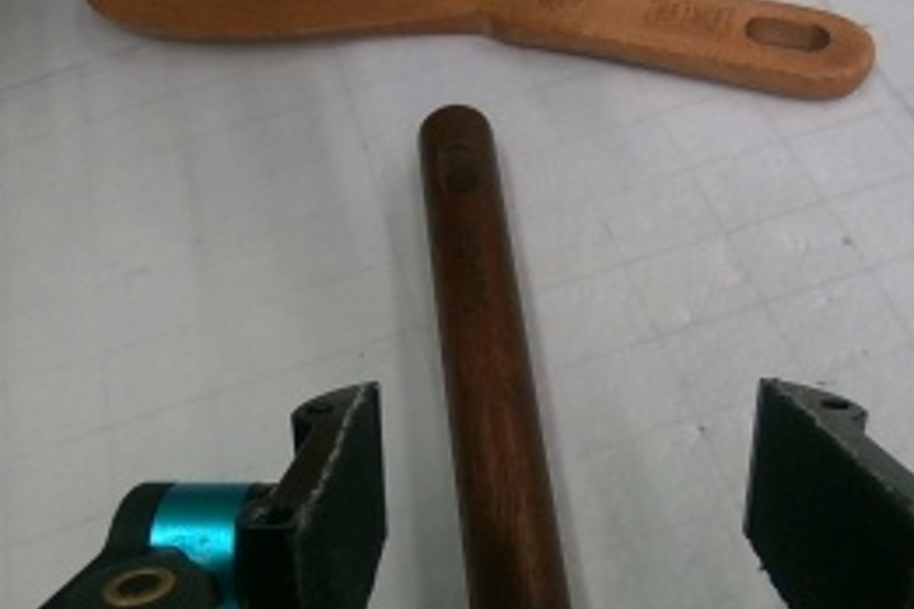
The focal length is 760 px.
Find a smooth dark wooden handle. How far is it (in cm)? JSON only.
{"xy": [509, 519], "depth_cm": 13.2}
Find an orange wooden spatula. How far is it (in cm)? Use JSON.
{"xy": [740, 40], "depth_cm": 18.1}
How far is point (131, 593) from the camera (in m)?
0.067
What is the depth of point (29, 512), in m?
0.159
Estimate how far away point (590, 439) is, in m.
0.152
